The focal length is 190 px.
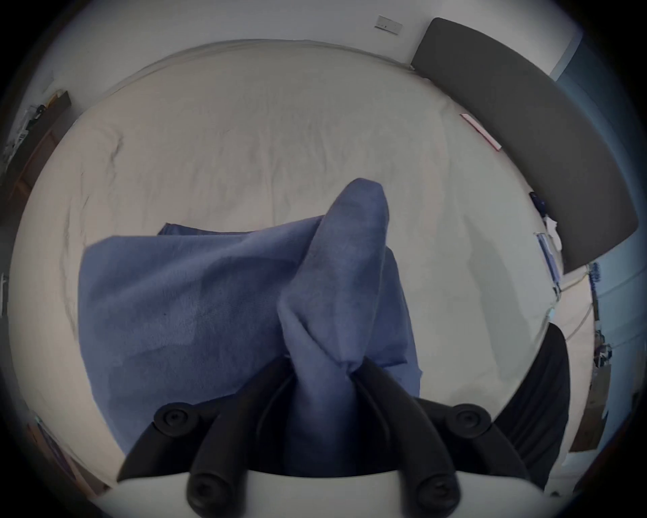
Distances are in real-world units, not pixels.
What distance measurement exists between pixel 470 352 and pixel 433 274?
0.101 m

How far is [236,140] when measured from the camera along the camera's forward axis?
0.183 m

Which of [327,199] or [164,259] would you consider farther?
[327,199]

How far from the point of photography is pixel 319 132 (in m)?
0.213

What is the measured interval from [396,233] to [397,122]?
25.2 centimetres

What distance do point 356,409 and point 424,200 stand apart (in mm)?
223

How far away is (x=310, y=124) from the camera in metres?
0.217

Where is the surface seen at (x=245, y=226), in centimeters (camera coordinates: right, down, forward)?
(-6.4, -2.7, 14.8)

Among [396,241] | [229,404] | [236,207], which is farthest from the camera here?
[396,241]

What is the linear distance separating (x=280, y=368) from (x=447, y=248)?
203mm

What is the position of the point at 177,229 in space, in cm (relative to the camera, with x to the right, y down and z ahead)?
(-12.6, -2.6, 13.3)

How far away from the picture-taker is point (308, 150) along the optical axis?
0.643ft

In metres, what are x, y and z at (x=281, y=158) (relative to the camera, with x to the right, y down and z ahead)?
(-0.045, -0.108, 0.183)

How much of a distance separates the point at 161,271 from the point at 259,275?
0.273ft

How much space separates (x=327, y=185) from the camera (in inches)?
7.13

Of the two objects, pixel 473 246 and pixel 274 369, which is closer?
pixel 274 369

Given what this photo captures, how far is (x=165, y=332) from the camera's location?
0.103 meters

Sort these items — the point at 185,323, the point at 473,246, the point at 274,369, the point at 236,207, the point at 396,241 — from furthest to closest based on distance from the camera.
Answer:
the point at 473,246 → the point at 396,241 → the point at 236,207 → the point at 185,323 → the point at 274,369

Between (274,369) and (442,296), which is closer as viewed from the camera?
(274,369)

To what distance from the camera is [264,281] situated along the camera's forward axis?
13.4cm

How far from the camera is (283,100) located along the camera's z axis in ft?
0.766

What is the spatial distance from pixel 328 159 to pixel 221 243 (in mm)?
144

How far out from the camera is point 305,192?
0.565 feet
